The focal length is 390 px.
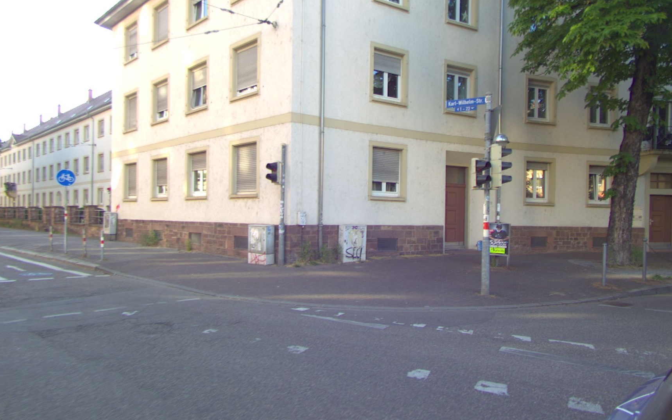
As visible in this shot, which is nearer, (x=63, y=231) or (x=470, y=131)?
(x=470, y=131)

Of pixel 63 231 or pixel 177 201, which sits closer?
pixel 177 201

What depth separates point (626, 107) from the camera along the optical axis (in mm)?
12578

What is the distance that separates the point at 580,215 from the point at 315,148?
11434mm

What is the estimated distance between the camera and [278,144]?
1104cm

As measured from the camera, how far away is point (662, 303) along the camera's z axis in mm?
7783

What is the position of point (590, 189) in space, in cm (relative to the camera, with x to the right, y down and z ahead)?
(1009, -77, 1593)

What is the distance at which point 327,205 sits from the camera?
11.4 m

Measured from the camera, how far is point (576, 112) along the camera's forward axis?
51.7ft

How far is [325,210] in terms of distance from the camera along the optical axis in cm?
1140

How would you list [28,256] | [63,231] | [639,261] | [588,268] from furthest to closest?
[63,231] > [28,256] > [639,261] > [588,268]

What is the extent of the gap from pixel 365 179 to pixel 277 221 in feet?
10.0

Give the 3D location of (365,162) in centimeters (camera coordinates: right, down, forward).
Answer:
(90, -142, 1214)

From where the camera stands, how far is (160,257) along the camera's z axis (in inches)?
480

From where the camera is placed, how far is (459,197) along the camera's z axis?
14.8 m

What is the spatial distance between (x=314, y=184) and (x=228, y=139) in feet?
11.5

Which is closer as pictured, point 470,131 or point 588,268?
point 588,268

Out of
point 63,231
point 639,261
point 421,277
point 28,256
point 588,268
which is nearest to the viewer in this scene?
point 421,277

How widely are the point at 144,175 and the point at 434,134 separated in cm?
1186

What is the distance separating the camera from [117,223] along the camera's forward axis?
17685 millimetres

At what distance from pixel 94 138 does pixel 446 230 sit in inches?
1344

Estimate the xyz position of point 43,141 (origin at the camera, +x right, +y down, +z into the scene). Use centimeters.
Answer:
(-3462, -778, 4439)

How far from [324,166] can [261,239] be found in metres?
2.70
